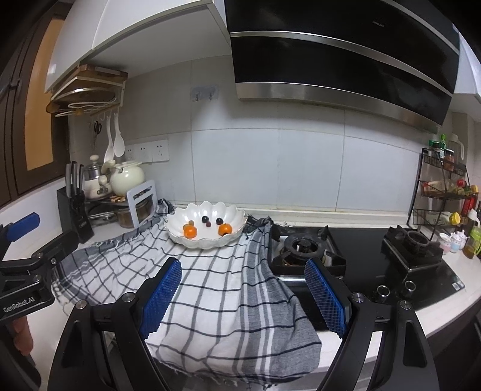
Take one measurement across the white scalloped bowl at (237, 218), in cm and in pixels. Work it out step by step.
Real size ≈ 26.7 cm
Opposite edges: (165, 223), (243, 227)
Size in the image = √((243 - 165)² + (227 - 223)²) = 78 px
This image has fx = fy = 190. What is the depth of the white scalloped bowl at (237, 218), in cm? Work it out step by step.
Distance from the camera = focal length × real size / size in the image = 190 × 26.7 / 78 = 65.0 cm
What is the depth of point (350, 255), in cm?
49.4
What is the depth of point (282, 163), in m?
0.66
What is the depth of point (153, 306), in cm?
7.4
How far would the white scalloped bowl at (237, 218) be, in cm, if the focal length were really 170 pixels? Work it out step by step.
Distance from the camera = focal length × real size / size in the image = 170 × 26.7 / 78 = 58.2 cm
